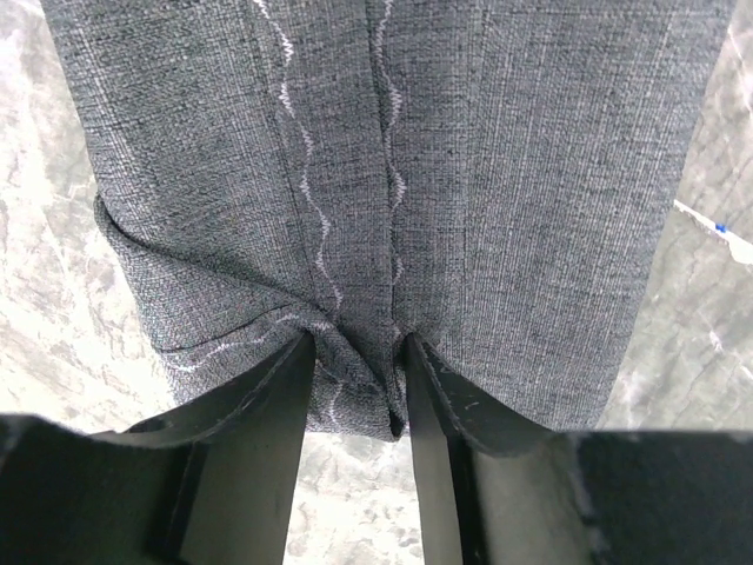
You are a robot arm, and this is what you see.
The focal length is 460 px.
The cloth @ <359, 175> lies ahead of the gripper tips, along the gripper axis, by 2.0 centimetres.
